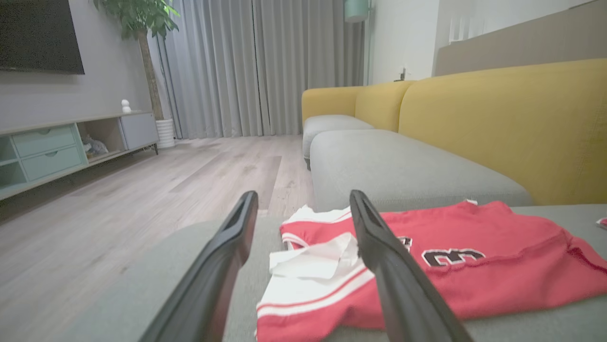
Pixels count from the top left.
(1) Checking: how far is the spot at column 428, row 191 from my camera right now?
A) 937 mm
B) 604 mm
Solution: B)
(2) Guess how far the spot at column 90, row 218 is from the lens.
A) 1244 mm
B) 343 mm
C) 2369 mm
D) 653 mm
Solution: A)
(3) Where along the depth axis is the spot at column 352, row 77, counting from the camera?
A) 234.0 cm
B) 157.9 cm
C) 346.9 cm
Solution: C)
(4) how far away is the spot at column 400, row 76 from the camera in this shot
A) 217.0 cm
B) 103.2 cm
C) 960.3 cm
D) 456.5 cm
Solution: A)
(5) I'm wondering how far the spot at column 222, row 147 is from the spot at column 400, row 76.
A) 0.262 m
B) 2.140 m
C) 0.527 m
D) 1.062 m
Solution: B)
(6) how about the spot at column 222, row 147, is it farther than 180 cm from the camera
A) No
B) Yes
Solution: B)
